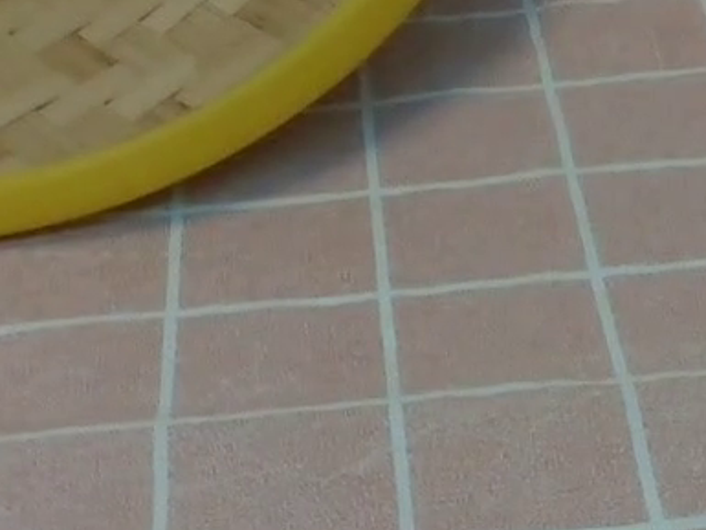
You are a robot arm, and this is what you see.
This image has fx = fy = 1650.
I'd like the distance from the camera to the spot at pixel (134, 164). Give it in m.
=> 0.382 m
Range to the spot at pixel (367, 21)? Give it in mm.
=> 388 mm
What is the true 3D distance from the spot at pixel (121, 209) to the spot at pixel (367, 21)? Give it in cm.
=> 7.3 cm
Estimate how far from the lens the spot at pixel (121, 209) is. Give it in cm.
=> 40.0 cm
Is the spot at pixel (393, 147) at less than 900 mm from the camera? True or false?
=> True
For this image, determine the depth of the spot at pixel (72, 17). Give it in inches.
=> 17.4 in
